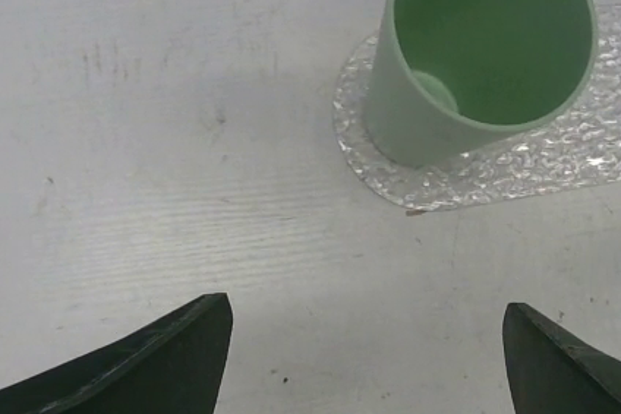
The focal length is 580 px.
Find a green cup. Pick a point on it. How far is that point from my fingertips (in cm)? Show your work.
Where the fingertips would meet: pixel (364, 312), depth ≈ 14.9 cm
Green cup: pixel (489, 31), depth ≈ 28.7 cm
Forward = object depth − fingertip depth = 28.7 − 14.9 = 13.8 cm
Right of the fingertips ≈ 5.8 cm
Down from the fingertips ≈ -12.5 cm
Total distance = √(forward² + right² + down²) = √(13.8² + 5.8² + (-12.5)²) = 19.5 cm
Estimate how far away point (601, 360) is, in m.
0.102
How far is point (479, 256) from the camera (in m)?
0.353
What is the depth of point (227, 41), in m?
0.329
